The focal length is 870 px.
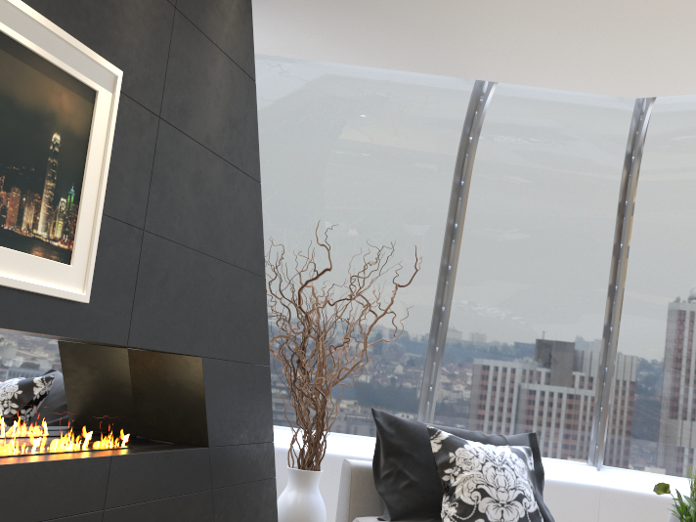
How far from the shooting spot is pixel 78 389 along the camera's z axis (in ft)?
11.6

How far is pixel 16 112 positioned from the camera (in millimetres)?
2518

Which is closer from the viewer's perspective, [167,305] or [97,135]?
[97,135]

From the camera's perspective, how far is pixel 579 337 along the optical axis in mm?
6284

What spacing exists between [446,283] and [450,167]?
2.68 ft

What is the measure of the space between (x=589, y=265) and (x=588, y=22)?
8.16ft

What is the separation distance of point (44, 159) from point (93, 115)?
0.96 ft

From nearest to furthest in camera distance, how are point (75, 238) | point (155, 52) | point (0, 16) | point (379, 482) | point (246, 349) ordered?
point (0, 16), point (75, 238), point (155, 52), point (246, 349), point (379, 482)

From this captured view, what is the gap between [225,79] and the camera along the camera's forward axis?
12.5ft

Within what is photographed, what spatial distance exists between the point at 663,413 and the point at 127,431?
4.11 m

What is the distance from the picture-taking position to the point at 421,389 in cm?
634

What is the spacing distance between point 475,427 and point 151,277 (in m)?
3.71

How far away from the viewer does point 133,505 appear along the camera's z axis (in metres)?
3.28

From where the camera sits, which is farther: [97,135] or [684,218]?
[684,218]

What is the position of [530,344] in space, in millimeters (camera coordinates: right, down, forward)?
(1323, 608, 6291)

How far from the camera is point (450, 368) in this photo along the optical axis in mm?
6318

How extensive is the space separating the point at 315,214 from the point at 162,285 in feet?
9.25

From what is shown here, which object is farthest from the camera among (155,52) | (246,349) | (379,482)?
(379,482)

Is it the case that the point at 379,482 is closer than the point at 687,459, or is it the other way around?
the point at 379,482

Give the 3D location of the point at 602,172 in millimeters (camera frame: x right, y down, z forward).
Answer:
(1771, -613, 6081)

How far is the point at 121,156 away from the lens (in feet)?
10.1

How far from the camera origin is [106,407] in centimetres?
373

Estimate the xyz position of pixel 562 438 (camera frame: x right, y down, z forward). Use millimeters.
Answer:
(1592, 1317, 6405)
